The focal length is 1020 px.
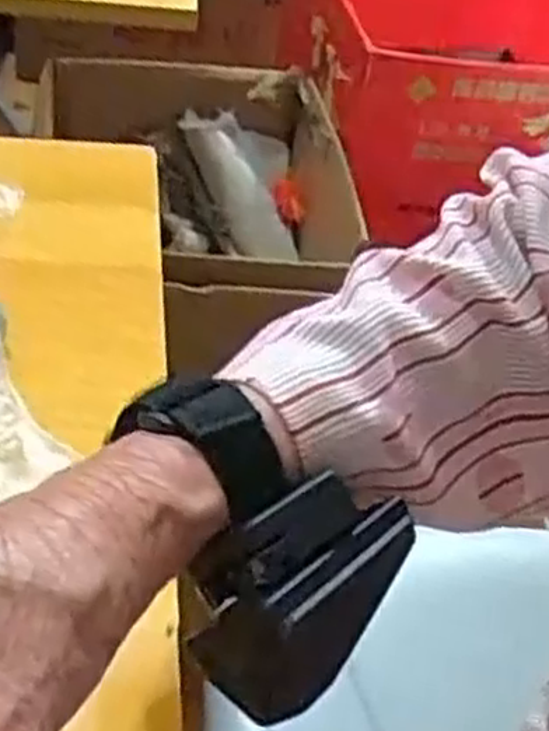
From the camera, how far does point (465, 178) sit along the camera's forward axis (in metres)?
1.084

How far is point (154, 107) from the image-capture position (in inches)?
42.81

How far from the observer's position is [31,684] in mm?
202

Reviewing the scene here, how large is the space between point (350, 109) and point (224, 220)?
0.174 metres

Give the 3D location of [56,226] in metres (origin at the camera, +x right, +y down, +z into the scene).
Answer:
(-0.109, -0.070, 0.508)

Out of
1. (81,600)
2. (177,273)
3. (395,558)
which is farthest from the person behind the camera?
(177,273)

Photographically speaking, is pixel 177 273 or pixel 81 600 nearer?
pixel 81 600

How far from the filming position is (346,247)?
1.111 metres

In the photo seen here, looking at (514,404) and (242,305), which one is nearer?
(514,404)

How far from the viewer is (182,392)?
0.262 meters

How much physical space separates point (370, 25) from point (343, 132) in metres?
0.449

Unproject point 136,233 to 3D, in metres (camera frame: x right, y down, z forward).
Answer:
(-0.070, -0.067, 0.517)

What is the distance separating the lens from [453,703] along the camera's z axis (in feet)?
1.657

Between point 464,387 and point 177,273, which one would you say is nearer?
point 464,387

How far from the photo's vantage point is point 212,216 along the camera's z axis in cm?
108.7

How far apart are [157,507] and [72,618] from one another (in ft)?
0.117

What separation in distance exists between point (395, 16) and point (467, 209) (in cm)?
116.9

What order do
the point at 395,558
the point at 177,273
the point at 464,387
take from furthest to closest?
1. the point at 177,273
2. the point at 464,387
3. the point at 395,558

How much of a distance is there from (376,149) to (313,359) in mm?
826

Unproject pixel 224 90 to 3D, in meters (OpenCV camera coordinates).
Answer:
(-0.054, -0.293, 1.093)

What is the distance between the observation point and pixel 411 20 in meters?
1.426

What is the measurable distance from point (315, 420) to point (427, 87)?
0.811 metres

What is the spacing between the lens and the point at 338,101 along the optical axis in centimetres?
103.1
